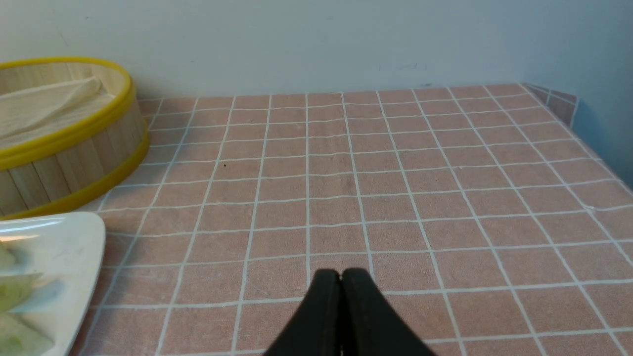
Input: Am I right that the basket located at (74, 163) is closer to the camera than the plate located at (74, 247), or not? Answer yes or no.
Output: No.
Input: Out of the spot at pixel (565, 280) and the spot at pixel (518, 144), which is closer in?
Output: The spot at pixel (565, 280).
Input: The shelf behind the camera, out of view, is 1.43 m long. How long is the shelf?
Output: The shelf is 1.43 m long.
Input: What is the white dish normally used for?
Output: It is normally used for holding or serving food.
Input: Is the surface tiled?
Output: Yes, it's tiled.
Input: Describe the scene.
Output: A tiled surface with pale grout lines fills most of the view, with a plain bluish wall behind it. On the left are a round, yellow-rimmed container and a white dish holding pale greenish pieces. A dark, pointed gripper reaches in from the bottom edge.
